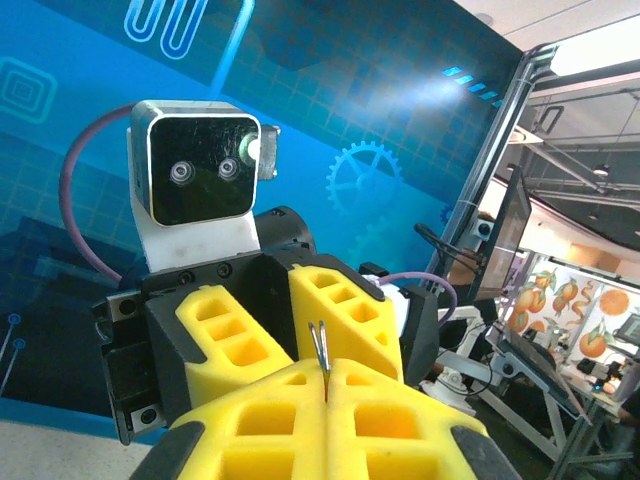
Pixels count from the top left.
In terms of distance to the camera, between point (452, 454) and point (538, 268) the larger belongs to point (538, 268).
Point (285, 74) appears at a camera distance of 65.4 cm.
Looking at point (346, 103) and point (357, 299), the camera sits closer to point (357, 299).
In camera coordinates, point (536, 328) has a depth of 382.3 cm.
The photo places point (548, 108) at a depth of 418.9 cm.
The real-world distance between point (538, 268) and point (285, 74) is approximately 388.6 cm.
